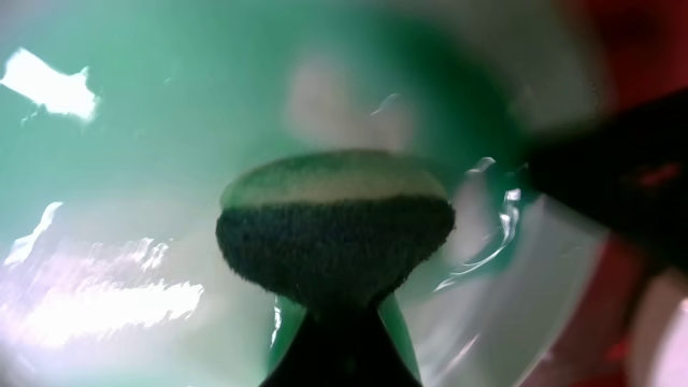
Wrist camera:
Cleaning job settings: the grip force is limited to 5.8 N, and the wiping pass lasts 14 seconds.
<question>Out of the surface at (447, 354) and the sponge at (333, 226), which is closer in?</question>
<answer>The sponge at (333, 226) is nearer the lens.</answer>
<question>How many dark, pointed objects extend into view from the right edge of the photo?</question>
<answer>There is one such object.</answer>
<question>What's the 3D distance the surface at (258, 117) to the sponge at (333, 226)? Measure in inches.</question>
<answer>Around 1.2in.</answer>
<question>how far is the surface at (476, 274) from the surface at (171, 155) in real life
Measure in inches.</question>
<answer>The distance is about 3.9in.</answer>
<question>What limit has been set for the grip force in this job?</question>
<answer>5.8 N</answer>
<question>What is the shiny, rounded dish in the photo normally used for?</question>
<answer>It is normally used for holding or serving food.</answer>
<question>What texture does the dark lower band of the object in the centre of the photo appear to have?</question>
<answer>Fuzzy and rough</answer>
